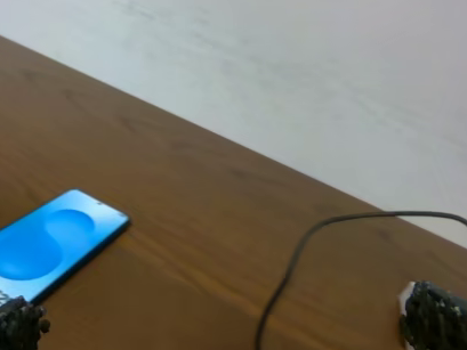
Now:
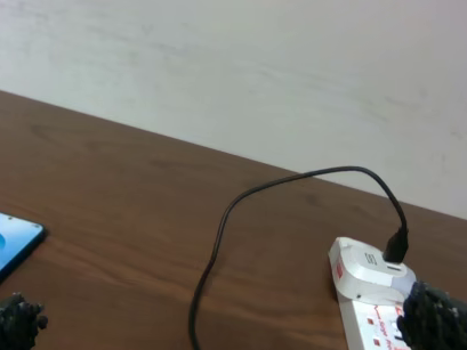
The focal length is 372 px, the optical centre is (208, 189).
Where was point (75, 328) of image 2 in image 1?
[149, 321]
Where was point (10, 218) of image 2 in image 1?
[99, 203]
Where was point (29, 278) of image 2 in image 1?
[111, 264]
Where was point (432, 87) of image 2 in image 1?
out of view
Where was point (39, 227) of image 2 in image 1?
[124, 217]
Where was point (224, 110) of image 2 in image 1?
[308, 130]
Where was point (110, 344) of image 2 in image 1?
[179, 343]
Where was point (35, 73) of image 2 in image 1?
[133, 69]
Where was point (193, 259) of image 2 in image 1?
[263, 275]
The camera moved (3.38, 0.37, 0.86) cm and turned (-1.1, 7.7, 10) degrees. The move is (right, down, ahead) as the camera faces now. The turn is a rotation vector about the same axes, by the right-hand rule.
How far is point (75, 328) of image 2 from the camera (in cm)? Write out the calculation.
In image 1: (149, 321)
Lens distortion: small
With the camera's turn undone = (149, 321) rotated by (1.1, -7.7, -10) degrees = (121, 329)
Parallax in x = 121 − 75 = 46 px
Pixels from centre = 121 − 208 = -87 px
Depth = (focal length × move right − pixels from centre × move ahead) / parallax = (372 × 3.38 − (-87) × 0.86) / 46 = (1257.36 − (-74.82)) / 46 = 1332.18 / 46 = 29.0 cm
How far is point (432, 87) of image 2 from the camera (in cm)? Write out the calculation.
In image 1: out of view, so can't triangulate
Depth ≈ 53.3 cm
